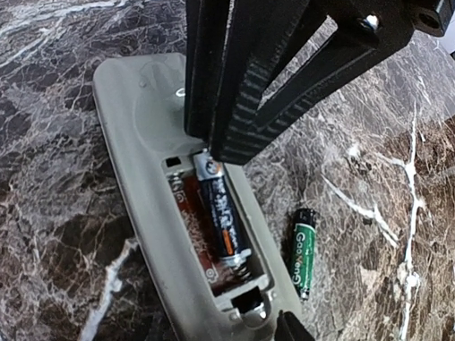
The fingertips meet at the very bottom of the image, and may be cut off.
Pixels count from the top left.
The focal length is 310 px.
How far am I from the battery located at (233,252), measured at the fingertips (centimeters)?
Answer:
3 centimetres.
